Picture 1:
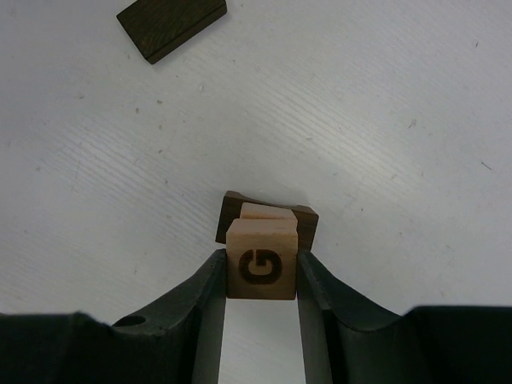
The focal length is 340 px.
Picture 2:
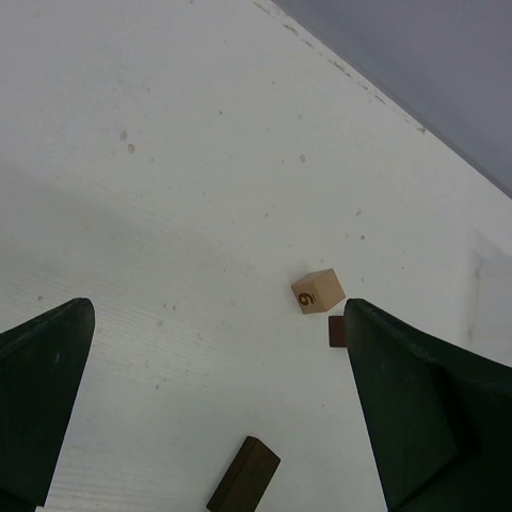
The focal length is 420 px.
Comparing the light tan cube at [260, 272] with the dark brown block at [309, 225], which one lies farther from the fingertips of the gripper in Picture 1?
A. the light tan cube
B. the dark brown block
B
